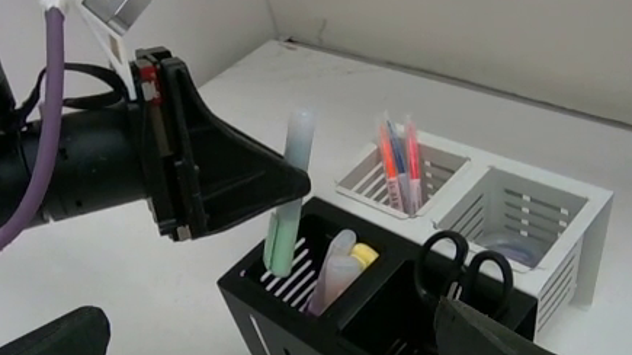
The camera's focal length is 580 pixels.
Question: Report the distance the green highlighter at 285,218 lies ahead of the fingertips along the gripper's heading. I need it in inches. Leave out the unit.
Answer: 6.9

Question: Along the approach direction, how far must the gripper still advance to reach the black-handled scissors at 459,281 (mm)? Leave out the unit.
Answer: 127

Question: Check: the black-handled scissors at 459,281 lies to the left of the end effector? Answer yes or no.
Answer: no

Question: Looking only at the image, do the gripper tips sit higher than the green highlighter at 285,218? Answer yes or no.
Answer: no

